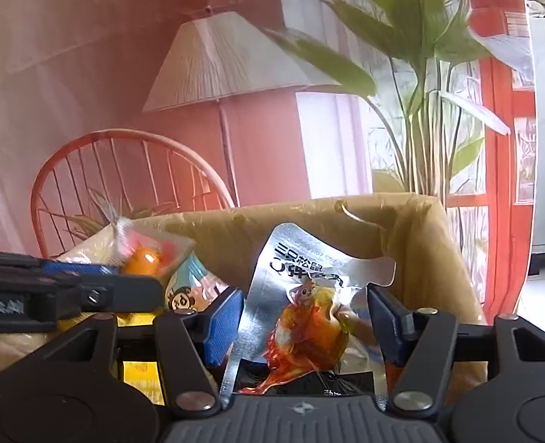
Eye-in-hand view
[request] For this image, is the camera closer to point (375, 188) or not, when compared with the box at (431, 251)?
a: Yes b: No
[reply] b
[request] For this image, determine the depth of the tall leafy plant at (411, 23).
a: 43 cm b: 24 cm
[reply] a
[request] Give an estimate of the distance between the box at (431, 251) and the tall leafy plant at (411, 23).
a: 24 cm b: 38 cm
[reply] b
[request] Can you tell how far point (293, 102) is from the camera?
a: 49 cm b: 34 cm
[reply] a
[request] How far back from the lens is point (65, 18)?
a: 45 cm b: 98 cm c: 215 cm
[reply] a
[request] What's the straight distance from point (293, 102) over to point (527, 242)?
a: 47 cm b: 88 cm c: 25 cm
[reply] a
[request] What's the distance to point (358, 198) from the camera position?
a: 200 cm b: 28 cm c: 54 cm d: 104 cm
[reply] b
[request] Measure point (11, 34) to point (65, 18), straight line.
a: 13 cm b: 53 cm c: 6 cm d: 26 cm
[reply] a
